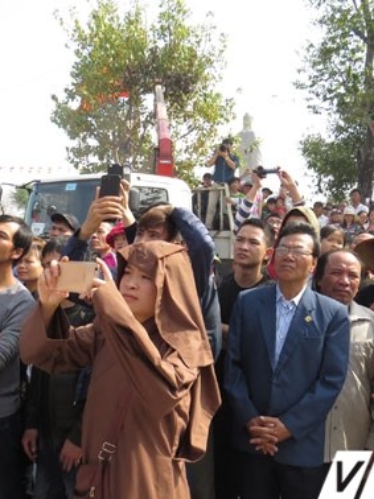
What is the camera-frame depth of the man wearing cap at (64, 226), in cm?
506.2
